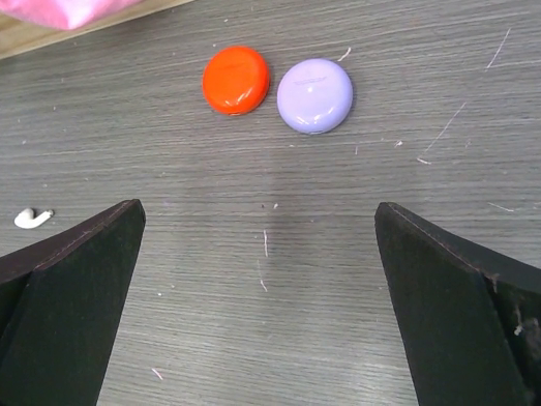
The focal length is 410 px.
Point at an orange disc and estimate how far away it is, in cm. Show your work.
Location: (235, 79)
Endpoints: (236, 47), (236, 114)
Size in the image = 114 - 47 = 67 px
Real size ≈ 4.8 cm
Depth = focal length × real size / size in the image = 410 × 4.8 / 67 = 29.4 cm
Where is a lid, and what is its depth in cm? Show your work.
Location: (316, 92)
Endpoints: (277, 96), (352, 96)
Size in the image = 352 - 277 = 75 px
Real size ≈ 4.7 cm
Depth = focal length × real size / size in the image = 410 × 4.7 / 75 = 25.7 cm
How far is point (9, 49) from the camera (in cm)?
38.8
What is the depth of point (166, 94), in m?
0.320
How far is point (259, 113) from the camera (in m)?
0.287
